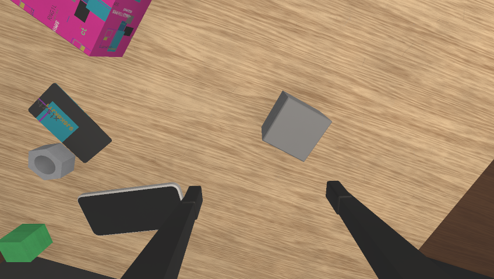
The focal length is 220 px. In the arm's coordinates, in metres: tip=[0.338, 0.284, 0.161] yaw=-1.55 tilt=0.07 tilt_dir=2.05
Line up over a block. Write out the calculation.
Block: pixel (294, 127)
Where the gripper would land: (261, 132)
Error right in the picture: about 0.030 m
Error up in the picture: about 0.020 m
Picture right, in the arm's axes = (cos(yaw), sin(yaw)) = (cos(-1.55), sin(-1.55)) = (0.021, -1.000)
Picture up, in the arm's axes = (-sin(yaw), cos(yaw)) = (1.000, 0.021)
Move = error right * picture right + error up * picture up = 0.030 * (0.021, -1.000) + 0.020 * (1.000, 0.021) = (0.021, -0.030) m
New position = tip + move = (0.338, 0.284) + (0.021, -0.030) = (0.359, 0.254) m
Length of the move = sqrt(0.021^2 + (-0.030)^2) = 0.037 m
Already lined up (within 0.02 m)? 0.037 >= 0.02, so no
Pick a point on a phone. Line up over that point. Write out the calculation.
Phone: pixel (130, 208)
Where the gripper would land: (261, 132)
Error right in the picture: about -0.174 m
Error up in the picture: about -0.098 m
Picture right, in the arm's axes = (cos(yaw), sin(yaw)) = (cos(-1.55), sin(-1.55)) = (0.021, -1.000)
Picture up, in the arm's axes = (-sin(yaw), cos(yaw)) = (1.000, 0.021)
Move = error right * picture right + error up * picture up = -0.174 * (0.021, -1.000) + (-0.098) * (1.000, 0.021) = (-0.102, 0.172) m
New position = tip + move = (0.338, 0.284) + (-0.102, 0.172) = (0.236, 0.456) m
Length of the move = sqrt((-0.102)^2 + 0.172^2) = 0.200 m
Already lined up (within 0.02 m)? 0.200 >= 0.02, so no
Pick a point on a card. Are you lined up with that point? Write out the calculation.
Card: pixel (69, 123)
Where the gripper would land: (261, 132)
Error right in the picture: about -0.226 m
Error up in the picture: about 0.017 m
Picture right, in the arm's axes = (cos(yaw), sin(yaw)) = (cos(-1.55), sin(-1.55)) = (0.021, -1.000)
Picture up, in the arm's axes = (-sin(yaw), cos(yaw)) = (1.000, 0.021)
Move = error right * picture right + error up * picture up = -0.226 * (0.021, -1.000) + 0.017 * (1.000, 0.021) = (0.012, 0.226) m
New position = tip + move = (0.338, 0.284) + (0.012, 0.226) = (0.350, 0.510) m
Length of the move = sqrt(0.012^2 + 0.226^2) = 0.226 m
Lined up (within 0.02 m)? 0.226 >= 0.02, so no
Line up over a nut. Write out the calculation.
Nut: pixel (46, 165)
Where the gripper would land: (261, 132)
Error right in the picture: about -0.265 m
Error up in the picture: about -0.035 m
Picture right, in the arm's axes = (cos(yaw), sin(yaw)) = (cos(-1.55), sin(-1.55)) = (0.021, -1.000)
Picture up, in the arm's axes = (-sin(yaw), cos(yaw)) = (1.000, 0.021)
Move = error right * picture right + error up * picture up = -0.265 * (0.021, -1.000) + (-0.035) * (1.000, 0.021) = (-0.041, 0.264) m
New position = tip + move = (0.338, 0.284) + (-0.041, 0.264) = (0.297, 0.548) m
Length of the move = sqrt((-0.041)^2 + 0.264^2) = 0.267 m
Already lined up (within 0.02 m)? 0.267 >= 0.02, so no
